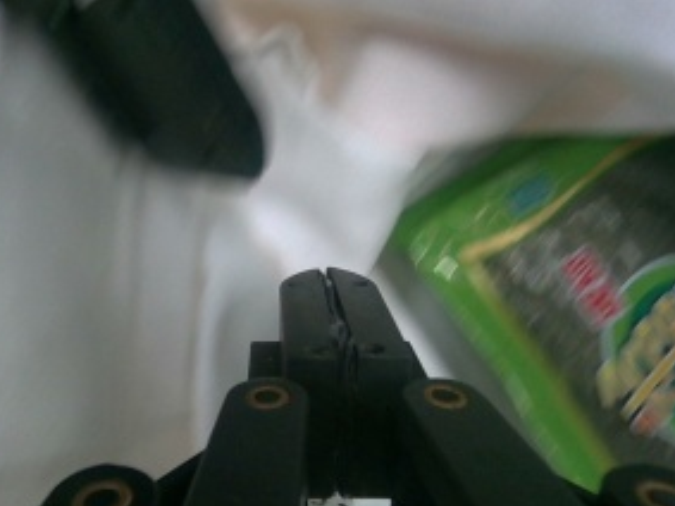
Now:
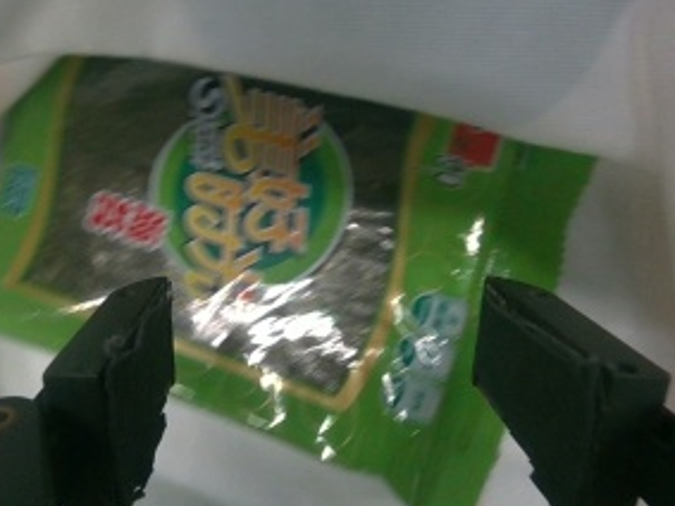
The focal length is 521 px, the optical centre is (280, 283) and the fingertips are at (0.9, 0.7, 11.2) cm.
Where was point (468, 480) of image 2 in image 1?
out of view
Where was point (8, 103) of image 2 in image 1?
[572, 132]
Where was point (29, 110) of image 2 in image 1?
[580, 148]
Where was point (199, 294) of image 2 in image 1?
[607, 389]
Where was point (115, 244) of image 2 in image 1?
[567, 296]
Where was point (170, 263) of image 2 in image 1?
[600, 347]
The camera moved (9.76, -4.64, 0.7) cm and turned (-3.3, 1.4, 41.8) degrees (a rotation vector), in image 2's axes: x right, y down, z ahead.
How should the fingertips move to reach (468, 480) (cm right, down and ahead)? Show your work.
In image 1: out of view, so can't triangulate
Depth ≈ 12.5 cm
Right of the camera = (x - centre x) · depth / focal length = (468 - 280) · 12.5 / 521 = 4.5 cm
Down from the camera = (y - centre y) · depth / focal length = (480 - 283) · 12.5 / 521 = 4.7 cm
From the fingertips = (right, down, depth) - fingertips = (4.5, 4.7, 12.5) - (0.9, 0.7, 11.2) = (3.6, 4.0, 1.3) cm
Between the fingers? no
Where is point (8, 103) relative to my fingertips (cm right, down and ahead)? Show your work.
In image 1: (572, 132)
Lens distortion: small
With the camera's turn undone = (572, 132) rotated by (3.3, -1.4, -41.8) degrees = (377, -53)
Parallax in x = 377 - 8 = 369 px
Pixels from centre = 377 - 280 = 97 px
Depth = (focal length · move right - pixels from centre · move ahead) / parallax = (521 · 9.76 - 97 · 0.7) / 369 = (5084.96 - 67.9) / 369 = 5017.06 / 369 = 13.6 cm
Right of the camera = (x - centre x) · depth / focal length = (8 - 280) · 13.6 / 521 = -7.1 cm
Down from the camera = (y - centre y) · depth / focal length = (103 - 283) · 13.6 / 521 = -4.7 cm
From the fingertips = (right, down, depth) - fingertips = (-7.1, -4.7, 13.6) - (0.9, 0.7, 11.2) = (-8.0, -5.4, 2.4) cm
Between the fingers? no
